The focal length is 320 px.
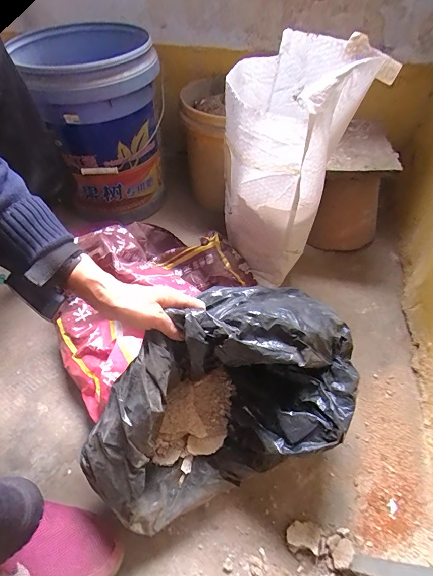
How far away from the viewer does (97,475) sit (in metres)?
0.379

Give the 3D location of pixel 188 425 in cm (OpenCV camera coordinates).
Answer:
(-3.9, 19.7, 44.7)

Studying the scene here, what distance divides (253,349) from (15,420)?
462 millimetres

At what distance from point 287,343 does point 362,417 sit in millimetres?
268

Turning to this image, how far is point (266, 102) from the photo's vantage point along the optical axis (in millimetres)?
620

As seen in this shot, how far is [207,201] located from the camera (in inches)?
35.22

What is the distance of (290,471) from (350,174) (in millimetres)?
567

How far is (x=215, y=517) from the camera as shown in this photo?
1.516 ft

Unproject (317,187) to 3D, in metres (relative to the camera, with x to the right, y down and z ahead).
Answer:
(0.174, -0.174, 0.558)

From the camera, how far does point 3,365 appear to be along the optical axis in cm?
61.1

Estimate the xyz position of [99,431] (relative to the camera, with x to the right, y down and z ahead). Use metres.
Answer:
(-0.141, 0.174, 0.377)

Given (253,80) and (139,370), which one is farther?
(253,80)

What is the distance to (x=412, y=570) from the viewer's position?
0.962 feet

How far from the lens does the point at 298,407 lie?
0.411 meters

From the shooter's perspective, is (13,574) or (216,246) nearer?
(13,574)

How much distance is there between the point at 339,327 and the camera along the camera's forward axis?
1.475ft

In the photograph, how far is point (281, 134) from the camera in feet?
1.556

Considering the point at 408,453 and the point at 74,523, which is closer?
the point at 74,523

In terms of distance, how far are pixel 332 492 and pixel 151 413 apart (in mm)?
327

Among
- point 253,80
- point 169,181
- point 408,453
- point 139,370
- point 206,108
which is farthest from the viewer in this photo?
point 169,181

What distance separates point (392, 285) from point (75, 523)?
0.753m

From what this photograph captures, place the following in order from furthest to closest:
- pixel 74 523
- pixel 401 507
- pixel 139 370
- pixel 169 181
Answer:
pixel 169 181 > pixel 401 507 > pixel 74 523 > pixel 139 370

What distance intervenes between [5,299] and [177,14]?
829mm
